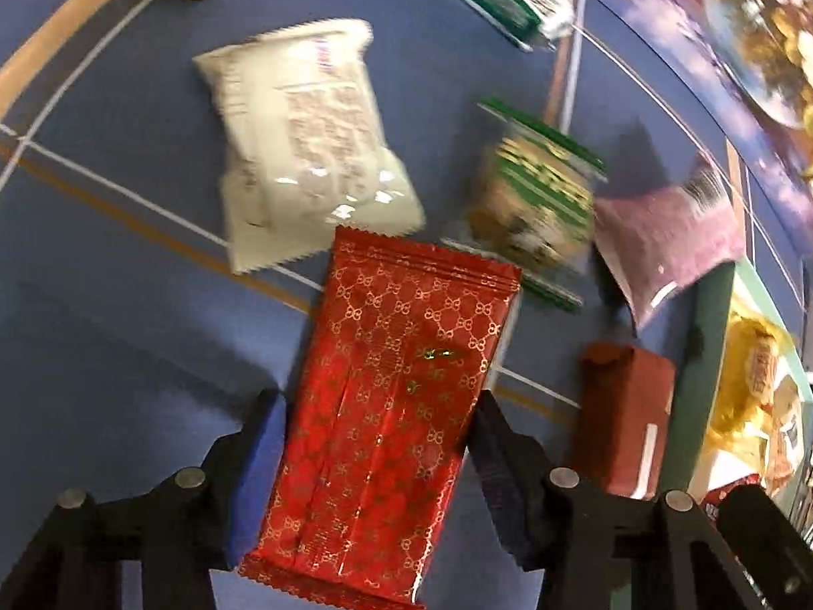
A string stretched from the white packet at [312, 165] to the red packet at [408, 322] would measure 57 millimetres.
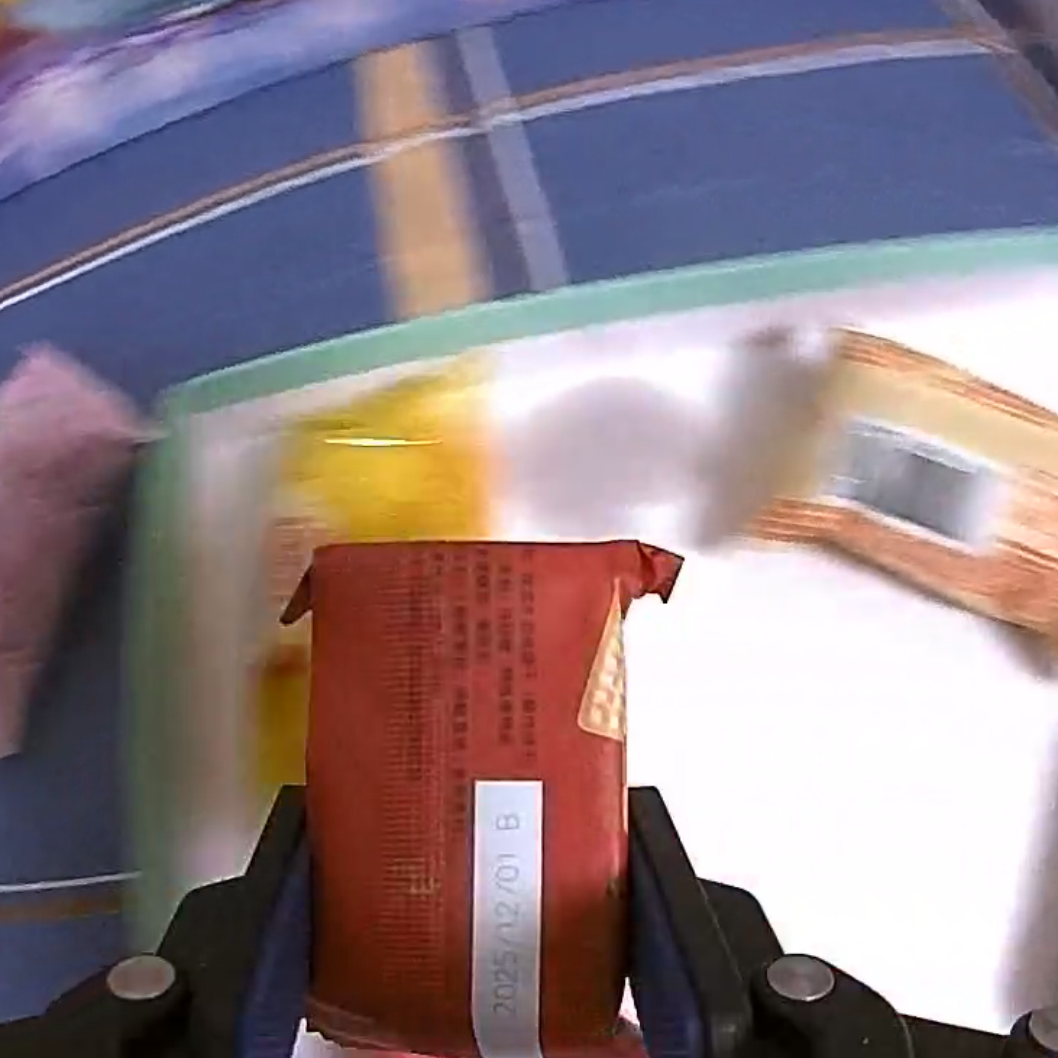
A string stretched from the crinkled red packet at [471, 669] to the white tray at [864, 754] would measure 126 millimetres.
